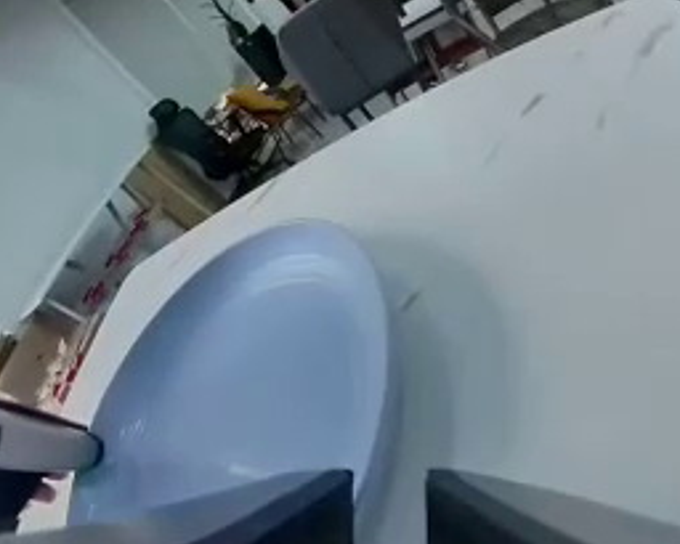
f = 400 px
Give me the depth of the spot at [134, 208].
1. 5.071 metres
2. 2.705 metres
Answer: 2
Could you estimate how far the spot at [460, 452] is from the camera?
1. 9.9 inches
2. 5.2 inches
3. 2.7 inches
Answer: 2
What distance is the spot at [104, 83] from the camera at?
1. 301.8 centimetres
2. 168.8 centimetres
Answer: 1
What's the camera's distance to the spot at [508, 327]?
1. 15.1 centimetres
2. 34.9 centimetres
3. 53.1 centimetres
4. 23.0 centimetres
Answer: 1
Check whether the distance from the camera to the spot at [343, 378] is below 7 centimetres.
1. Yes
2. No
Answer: 2
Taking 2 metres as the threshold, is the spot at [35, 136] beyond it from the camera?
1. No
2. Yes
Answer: 2
